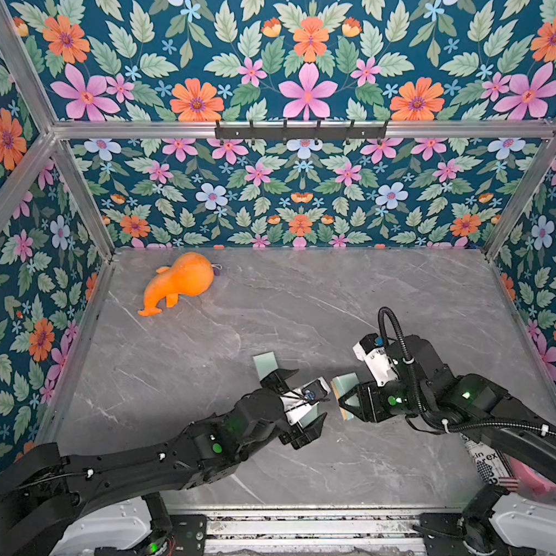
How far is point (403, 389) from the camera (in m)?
0.657
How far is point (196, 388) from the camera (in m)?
0.949
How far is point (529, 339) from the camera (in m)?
1.088
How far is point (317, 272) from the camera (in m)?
1.176
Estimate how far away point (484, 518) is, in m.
0.636
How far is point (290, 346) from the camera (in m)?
1.024
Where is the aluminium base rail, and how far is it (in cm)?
(347, 537), 76.4 cm
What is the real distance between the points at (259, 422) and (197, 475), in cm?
11.0
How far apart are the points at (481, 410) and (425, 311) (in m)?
0.570
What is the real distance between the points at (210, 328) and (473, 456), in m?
0.665
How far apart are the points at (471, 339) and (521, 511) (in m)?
0.498
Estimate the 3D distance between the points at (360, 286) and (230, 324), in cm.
38.3
